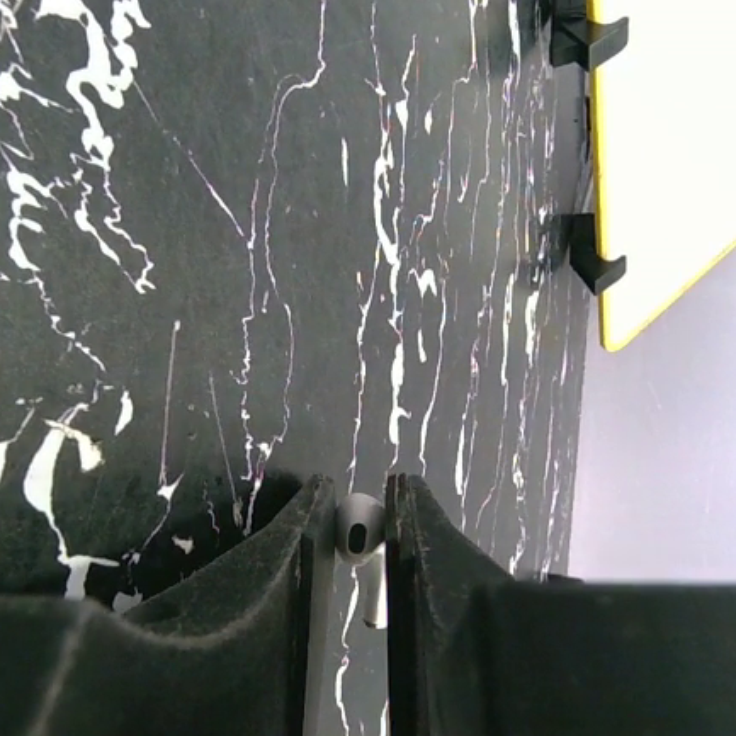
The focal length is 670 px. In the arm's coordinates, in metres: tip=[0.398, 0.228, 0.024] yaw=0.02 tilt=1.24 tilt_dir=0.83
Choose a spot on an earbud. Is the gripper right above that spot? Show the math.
Earbud: at (359, 515)
Going straight down, the gripper lands at: (318, 481)
Offset right in the image ~ -0.006 m (as if seen from straight overhead; perspective puts the point's pixel right of the landing spot)
Offset up in the image ~ -0.006 m
Image right, in the arm's axes = (cos(yaw), sin(yaw)) = (cos(0.02), sin(0.02)) = (1.000, 0.020)
Image up, in the arm's axes = (-sin(yaw), cos(yaw)) = (-0.020, 1.000)
Move = offset right * image right + offset up * image up = -0.006 * (1.000, 0.020) + (-0.006) * (-0.020, 1.000) = (-0.006, -0.006) m
Target = tip + move = (0.398, 0.228) + (-0.006, -0.006) = (0.392, 0.222) m
Length of the move = sqrt((-0.006)**2 + (-0.006)**2) = 0.008 m
Lined up (within 0.02 m)? 0.008 < 0.02, so yes
